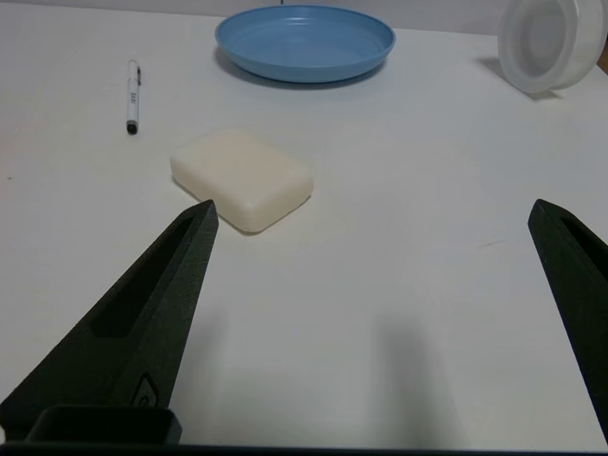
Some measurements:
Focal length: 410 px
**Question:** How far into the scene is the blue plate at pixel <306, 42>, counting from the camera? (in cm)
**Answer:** 50.6cm from the camera.

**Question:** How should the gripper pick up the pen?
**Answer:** Pinch it gently across its middle.

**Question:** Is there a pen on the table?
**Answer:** Yes, a pen or marker is lying on the table.

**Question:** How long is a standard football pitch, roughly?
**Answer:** A standard football pitch is roughly 105 metres long.

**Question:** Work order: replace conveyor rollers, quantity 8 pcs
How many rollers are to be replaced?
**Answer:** 8 pcs

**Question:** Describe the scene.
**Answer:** A white tabletop holds a cream rounded block, a pen, a blue round dish and a translucent white container on its side. Two dark gripper fingers reach in from the left and right edges.

